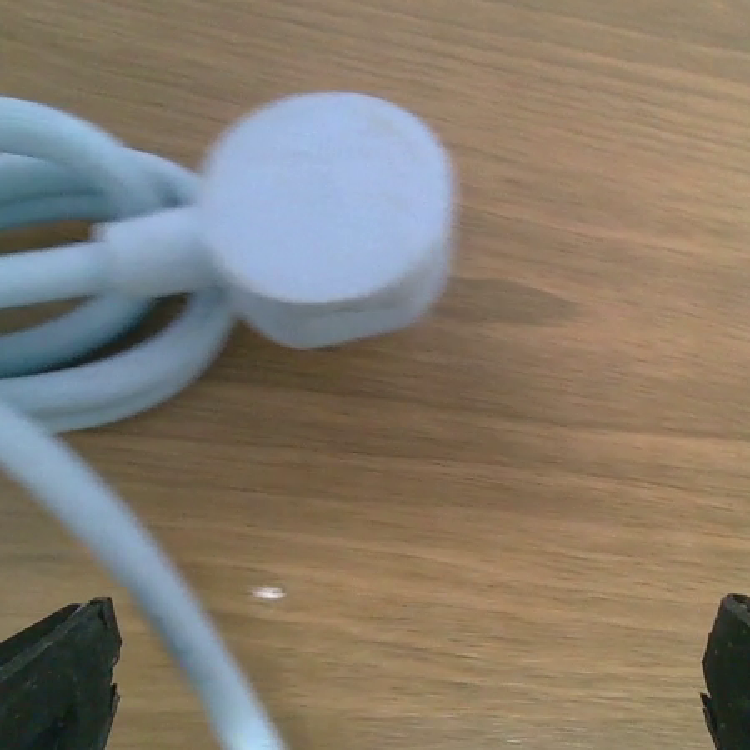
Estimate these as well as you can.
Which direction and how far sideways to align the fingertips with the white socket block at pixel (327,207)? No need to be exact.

0.01 meters to the left

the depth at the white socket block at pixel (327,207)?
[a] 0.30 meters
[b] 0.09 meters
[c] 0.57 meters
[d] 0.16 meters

b

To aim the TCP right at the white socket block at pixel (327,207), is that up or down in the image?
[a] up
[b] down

a

